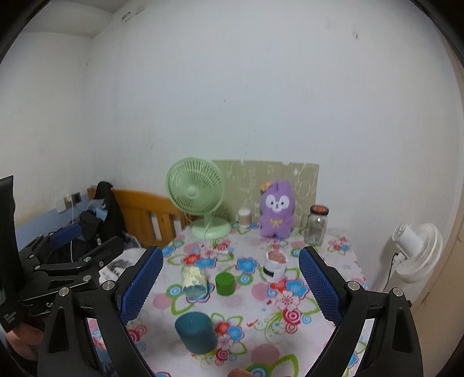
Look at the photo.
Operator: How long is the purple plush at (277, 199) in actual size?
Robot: 218 mm
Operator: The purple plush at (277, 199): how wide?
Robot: 129 mm
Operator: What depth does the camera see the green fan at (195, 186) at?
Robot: 590 mm
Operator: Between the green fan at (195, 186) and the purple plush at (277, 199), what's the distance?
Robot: 314 mm
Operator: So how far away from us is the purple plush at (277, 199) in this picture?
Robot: 675 mm
